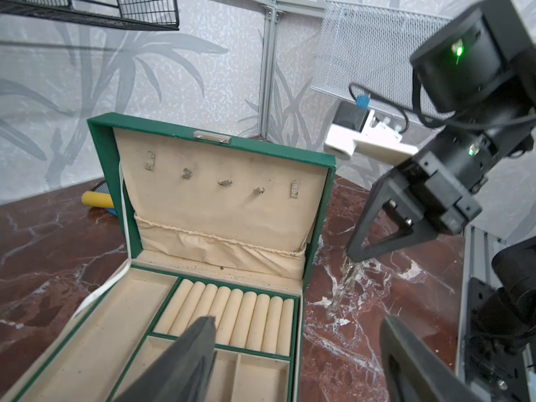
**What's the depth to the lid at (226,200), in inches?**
The lid at (226,200) is at a depth of 11.3 inches.

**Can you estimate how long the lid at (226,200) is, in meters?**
Along its longest axis, the lid at (226,200) measures 0.256 meters.

